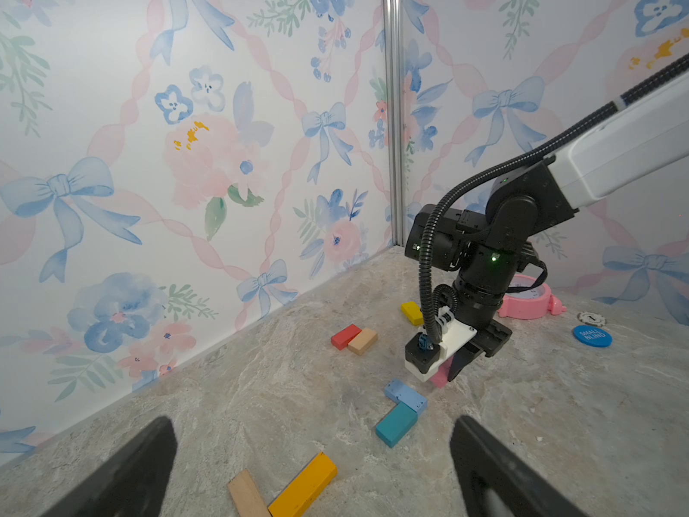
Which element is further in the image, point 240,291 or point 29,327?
point 240,291

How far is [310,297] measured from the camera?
0.750 metres

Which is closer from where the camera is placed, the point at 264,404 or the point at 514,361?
the point at 264,404

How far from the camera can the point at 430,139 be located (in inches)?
33.09

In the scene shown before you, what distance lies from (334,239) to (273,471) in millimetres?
572

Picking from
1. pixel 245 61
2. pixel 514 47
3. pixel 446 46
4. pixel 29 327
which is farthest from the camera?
pixel 446 46

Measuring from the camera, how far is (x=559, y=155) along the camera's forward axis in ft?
0.948

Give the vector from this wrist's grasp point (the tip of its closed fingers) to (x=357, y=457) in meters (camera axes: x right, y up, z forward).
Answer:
(0.025, -0.203, 0.300)

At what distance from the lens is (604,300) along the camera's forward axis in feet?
2.220

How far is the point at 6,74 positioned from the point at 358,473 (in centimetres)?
69.9

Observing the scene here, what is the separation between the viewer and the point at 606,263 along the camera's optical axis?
0.652m

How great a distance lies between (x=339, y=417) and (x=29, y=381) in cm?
52.2

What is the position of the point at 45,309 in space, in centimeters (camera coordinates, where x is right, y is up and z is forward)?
(-49.8, -7.9, 43.0)

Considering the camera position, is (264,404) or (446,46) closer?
(264,404)

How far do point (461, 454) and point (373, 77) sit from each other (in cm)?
89.4

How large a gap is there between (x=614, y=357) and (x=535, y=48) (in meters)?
0.548

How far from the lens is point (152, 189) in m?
0.509

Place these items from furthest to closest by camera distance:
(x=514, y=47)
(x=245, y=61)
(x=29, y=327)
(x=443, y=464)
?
1. (x=514, y=47)
2. (x=245, y=61)
3. (x=29, y=327)
4. (x=443, y=464)

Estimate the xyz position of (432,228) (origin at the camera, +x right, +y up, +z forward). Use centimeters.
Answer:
(10.0, 3.2, 35.2)

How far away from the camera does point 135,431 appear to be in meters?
0.445

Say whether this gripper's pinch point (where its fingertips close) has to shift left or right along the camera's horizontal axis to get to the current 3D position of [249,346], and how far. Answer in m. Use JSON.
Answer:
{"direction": "left", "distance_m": 0.197}

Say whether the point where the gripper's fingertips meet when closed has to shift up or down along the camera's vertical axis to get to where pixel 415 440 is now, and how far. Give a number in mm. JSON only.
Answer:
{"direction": "down", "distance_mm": 185}

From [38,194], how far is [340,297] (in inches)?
23.78

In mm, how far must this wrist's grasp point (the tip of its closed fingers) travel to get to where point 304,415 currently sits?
408

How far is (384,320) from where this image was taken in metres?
0.645

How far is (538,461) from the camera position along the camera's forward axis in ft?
1.246

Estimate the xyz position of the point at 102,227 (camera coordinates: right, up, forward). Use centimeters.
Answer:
(-42.5, 5.1, 46.6)
